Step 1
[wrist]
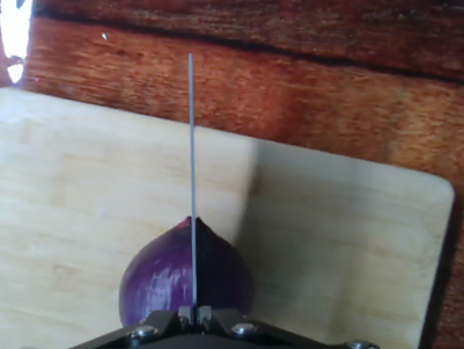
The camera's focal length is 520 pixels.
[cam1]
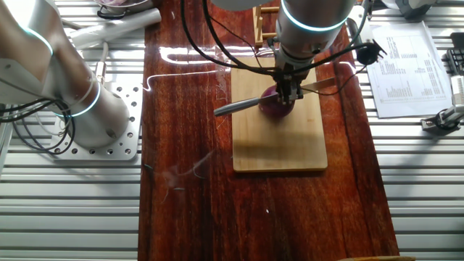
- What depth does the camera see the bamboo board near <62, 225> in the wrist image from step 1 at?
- 37.6 centimetres
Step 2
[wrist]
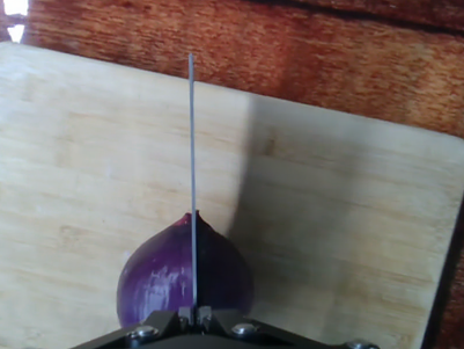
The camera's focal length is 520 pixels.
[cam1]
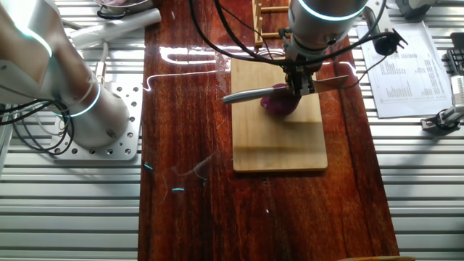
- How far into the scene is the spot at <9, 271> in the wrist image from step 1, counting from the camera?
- 38.0 centimetres
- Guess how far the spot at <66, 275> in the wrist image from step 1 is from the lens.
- 37.8 centimetres
